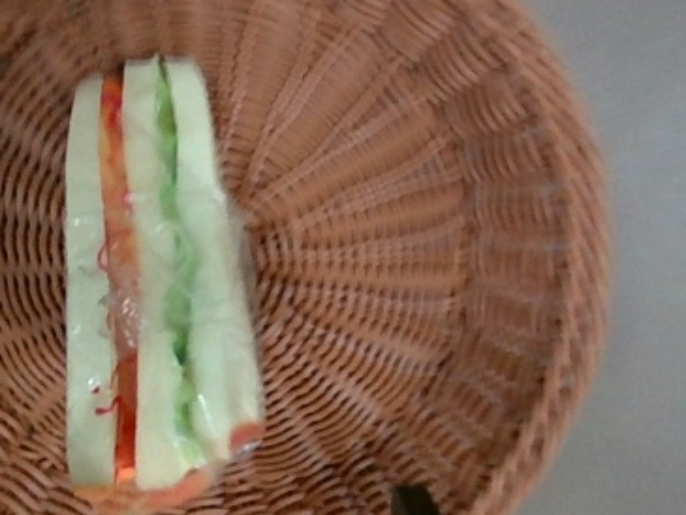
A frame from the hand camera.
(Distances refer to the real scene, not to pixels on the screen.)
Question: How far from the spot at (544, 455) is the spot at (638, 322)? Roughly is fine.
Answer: 8 centimetres

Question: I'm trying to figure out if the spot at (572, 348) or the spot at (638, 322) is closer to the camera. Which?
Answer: The spot at (572, 348)

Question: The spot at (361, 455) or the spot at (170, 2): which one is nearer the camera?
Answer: The spot at (170, 2)

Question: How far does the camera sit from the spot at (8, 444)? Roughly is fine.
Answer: 28 centimetres

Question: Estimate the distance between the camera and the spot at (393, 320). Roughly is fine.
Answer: 30 centimetres

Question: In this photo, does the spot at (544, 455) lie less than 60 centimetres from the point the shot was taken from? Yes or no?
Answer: Yes

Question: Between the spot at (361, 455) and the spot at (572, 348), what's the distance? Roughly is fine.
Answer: 10 centimetres

